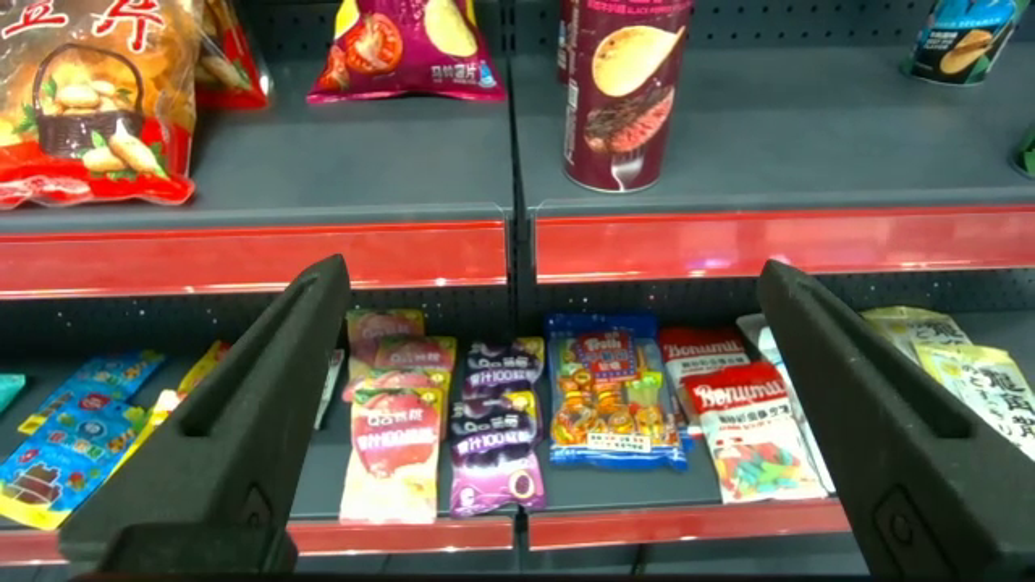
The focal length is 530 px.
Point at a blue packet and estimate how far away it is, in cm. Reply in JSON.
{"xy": [613, 390], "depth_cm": 67.7}
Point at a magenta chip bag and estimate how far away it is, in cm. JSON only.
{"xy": [405, 41], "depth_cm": 41.9}
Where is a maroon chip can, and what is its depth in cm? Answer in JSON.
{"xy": [623, 89], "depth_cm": 29.8}
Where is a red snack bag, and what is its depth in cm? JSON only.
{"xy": [91, 97], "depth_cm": 34.0}
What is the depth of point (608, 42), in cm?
28.7
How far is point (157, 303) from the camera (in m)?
0.805
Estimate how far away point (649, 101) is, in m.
0.304
